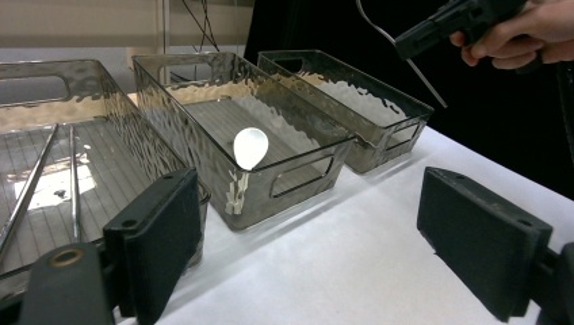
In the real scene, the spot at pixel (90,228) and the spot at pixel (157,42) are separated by 1.516 m, point to point.
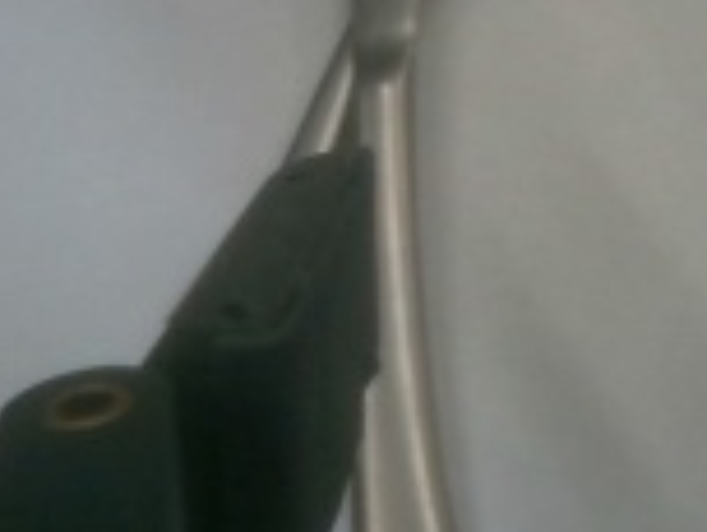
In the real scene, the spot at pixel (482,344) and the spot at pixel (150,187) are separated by 0.067 m, point to point.
